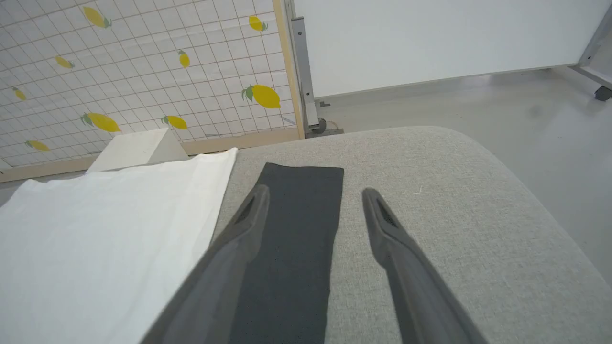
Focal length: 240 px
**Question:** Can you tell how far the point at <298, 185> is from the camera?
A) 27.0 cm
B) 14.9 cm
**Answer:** A

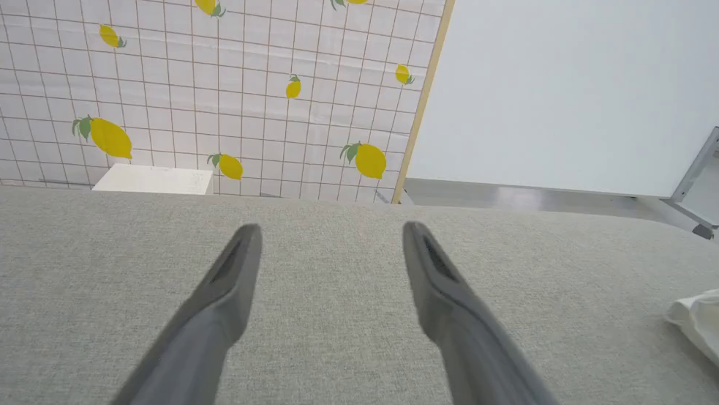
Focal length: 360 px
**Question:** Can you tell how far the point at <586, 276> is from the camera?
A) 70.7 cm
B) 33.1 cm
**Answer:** B

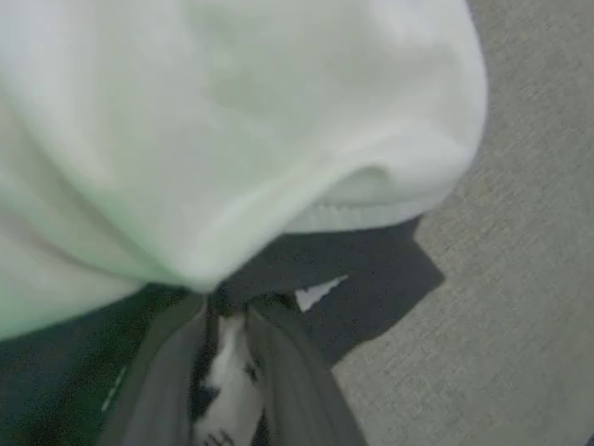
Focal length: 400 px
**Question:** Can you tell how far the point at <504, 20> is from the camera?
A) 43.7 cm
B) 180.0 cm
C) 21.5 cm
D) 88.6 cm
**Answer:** C

